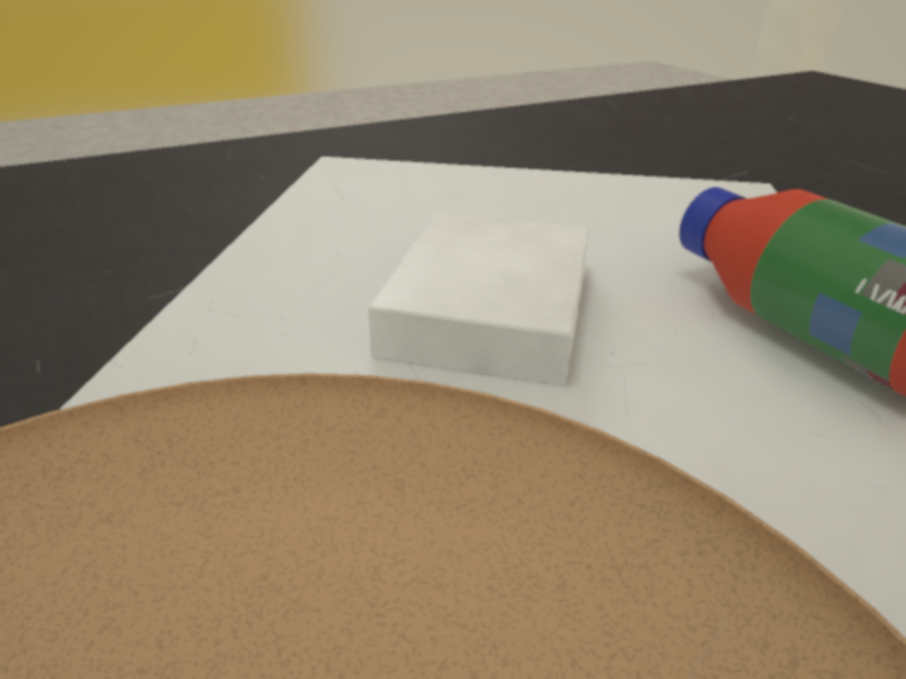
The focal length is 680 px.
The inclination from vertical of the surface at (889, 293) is 31°.
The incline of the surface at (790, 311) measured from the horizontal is 73°.
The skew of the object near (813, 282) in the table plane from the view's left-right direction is 61°.
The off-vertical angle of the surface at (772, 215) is 52°.
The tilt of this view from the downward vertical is 58°.
